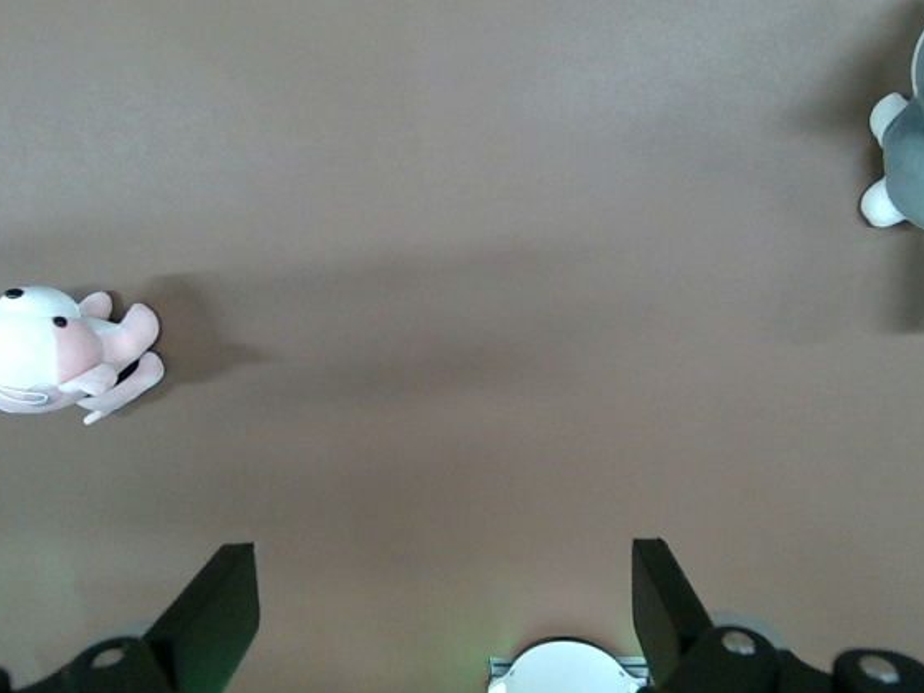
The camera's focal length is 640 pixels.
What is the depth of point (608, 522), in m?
0.680
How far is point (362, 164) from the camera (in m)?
0.615
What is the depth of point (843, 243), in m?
0.577
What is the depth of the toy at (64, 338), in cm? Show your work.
Physical span ≈ 10.3 cm
Edge pixels: (54, 410), (70, 297)
Apparent span = sqrt((70 - 54)^2 + (410 - 297)^2) = 114 px
Depth = focal length * physical span / apparent span = 640 * 10.3 / 114 = 57.8 cm
